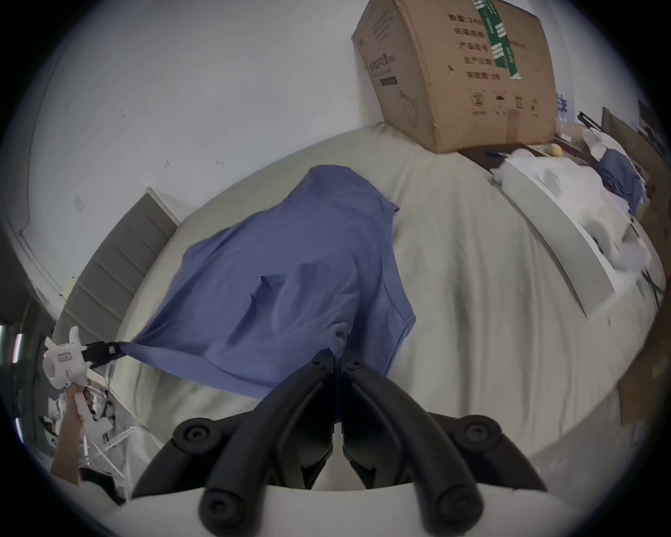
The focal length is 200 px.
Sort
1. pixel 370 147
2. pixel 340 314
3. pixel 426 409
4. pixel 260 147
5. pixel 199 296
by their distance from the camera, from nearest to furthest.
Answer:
pixel 426 409 < pixel 340 314 < pixel 199 296 < pixel 370 147 < pixel 260 147

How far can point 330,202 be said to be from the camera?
389 millimetres

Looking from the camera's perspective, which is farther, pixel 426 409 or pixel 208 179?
pixel 208 179

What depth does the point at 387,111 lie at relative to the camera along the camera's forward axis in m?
0.700

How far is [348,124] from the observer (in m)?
0.861

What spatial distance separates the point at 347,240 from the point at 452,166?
32.1 cm

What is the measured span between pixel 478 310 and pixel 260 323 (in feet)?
0.901

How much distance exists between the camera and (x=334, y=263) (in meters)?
0.276

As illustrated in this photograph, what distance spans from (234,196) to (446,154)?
0.867m

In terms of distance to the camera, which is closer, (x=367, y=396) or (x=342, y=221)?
(x=367, y=396)

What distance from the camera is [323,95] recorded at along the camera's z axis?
738mm

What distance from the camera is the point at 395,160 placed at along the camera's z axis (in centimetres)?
46.4

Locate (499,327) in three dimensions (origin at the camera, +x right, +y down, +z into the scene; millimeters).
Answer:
(174, 62, 158)

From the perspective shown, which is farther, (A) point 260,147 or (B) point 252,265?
(A) point 260,147

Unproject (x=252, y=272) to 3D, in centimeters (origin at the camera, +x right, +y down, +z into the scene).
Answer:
(-14.8, 0.7, 33.8)

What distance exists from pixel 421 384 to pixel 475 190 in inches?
13.47

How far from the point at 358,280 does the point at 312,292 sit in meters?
0.060

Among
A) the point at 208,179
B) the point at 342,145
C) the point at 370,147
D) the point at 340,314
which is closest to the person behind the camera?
the point at 340,314

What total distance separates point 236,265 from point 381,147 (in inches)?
22.00

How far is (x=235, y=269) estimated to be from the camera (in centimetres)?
36.7

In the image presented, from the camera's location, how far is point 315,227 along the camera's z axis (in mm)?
353

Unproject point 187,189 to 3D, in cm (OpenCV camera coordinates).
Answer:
(-98.5, -53.0, 102.3)

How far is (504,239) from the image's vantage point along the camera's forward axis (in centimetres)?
21.4
